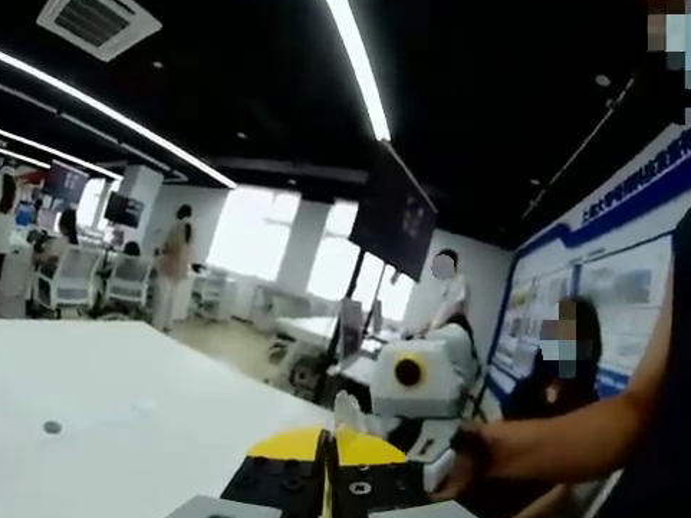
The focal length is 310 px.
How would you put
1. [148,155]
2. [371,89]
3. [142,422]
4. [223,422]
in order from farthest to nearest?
1. [148,155]
2. [371,89]
3. [223,422]
4. [142,422]

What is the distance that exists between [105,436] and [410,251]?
3.849 ft

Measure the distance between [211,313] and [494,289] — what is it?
4344 millimetres

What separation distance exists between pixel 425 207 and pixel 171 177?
6025 millimetres

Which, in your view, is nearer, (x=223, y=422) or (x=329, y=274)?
(x=223, y=422)

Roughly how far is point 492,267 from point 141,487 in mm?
4720

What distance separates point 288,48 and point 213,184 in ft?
13.16

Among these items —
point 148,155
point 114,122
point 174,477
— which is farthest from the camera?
point 148,155

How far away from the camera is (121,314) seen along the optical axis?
2665 millimetres

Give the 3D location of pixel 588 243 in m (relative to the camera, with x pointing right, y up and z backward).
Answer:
(1.950, 0.178, -1.864)

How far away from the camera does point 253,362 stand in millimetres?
3119

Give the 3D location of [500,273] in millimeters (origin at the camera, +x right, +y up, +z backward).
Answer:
(2359, -177, -4196)

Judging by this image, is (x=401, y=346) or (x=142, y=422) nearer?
(x=401, y=346)

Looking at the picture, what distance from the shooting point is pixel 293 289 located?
482.9cm

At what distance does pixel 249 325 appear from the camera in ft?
15.52

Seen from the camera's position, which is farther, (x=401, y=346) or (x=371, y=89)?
(x=371, y=89)

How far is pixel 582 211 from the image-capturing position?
2058mm

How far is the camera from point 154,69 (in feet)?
7.45

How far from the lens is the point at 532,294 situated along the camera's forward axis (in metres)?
2.93

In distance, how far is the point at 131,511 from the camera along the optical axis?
0.721 ft

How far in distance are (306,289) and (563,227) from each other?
3747mm

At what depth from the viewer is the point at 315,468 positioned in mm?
72

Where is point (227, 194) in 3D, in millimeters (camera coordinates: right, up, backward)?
(-2220, 1265, -5410)
